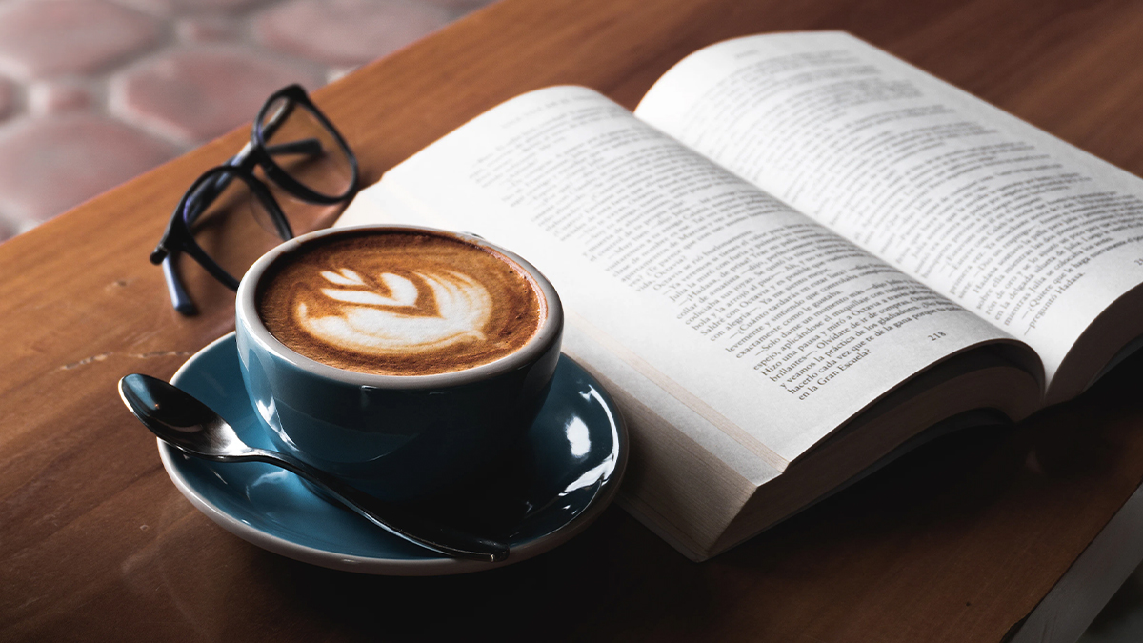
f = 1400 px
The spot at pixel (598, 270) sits 51 centimetres from the camera.
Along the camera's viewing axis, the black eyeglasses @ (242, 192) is 59 centimetres out.
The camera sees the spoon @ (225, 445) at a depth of 42 centimetres.
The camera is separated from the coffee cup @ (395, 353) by 42 centimetres.
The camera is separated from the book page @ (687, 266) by 51 centimetres.
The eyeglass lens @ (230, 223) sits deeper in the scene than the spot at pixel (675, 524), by 13 centimetres.
